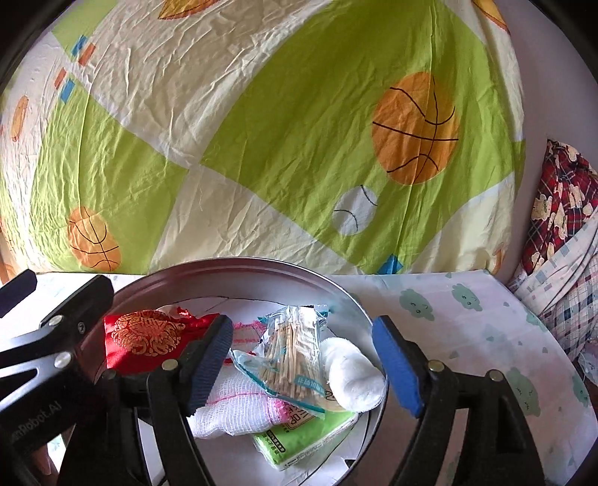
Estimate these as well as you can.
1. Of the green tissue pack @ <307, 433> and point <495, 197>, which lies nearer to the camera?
the green tissue pack @ <307, 433>
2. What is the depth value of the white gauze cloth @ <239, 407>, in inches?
4.7 in
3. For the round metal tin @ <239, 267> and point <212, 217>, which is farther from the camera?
point <212, 217>
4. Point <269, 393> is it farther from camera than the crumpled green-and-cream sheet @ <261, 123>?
no
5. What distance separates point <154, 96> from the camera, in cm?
19.2 cm
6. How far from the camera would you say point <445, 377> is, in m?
0.062 m
